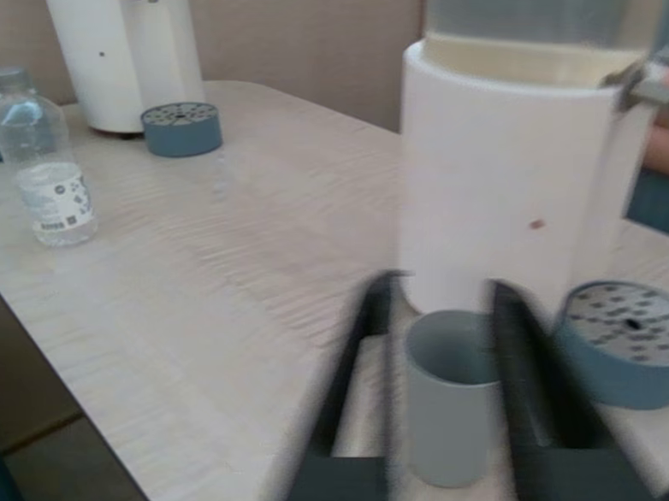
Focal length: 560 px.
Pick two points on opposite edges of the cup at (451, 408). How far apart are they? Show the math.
Actual span ≈ 12.8 cm
Edges: (450, 488), (453, 310)
Span in pixels = √((453 - 450)² + (488 - 310)²) = 178 px
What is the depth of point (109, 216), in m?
0.76
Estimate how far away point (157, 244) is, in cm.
69.3
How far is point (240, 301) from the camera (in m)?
0.60
